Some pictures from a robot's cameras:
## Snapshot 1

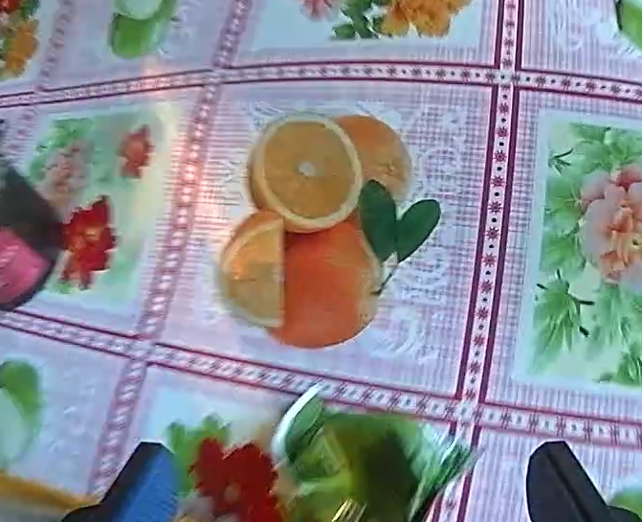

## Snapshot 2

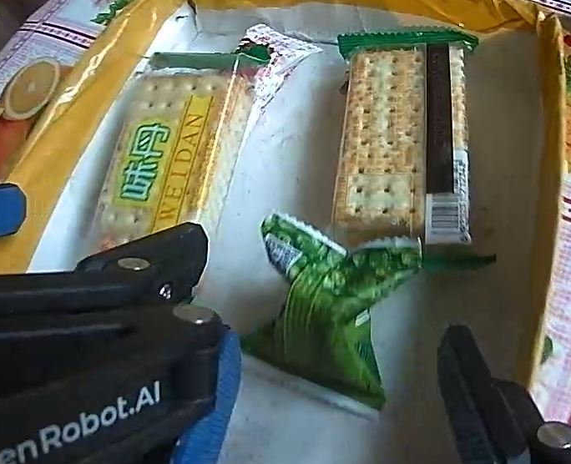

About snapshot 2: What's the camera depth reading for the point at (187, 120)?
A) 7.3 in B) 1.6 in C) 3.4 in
A
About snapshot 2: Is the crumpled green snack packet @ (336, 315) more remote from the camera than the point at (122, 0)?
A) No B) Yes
A
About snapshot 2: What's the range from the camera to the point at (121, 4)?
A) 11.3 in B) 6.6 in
A
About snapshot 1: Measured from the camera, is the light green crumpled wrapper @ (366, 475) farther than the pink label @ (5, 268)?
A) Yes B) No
B
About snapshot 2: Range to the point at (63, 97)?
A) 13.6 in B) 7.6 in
B
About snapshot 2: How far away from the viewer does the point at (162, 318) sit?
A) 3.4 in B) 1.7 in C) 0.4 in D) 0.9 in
A
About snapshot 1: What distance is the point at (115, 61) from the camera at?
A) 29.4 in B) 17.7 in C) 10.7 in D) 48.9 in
C
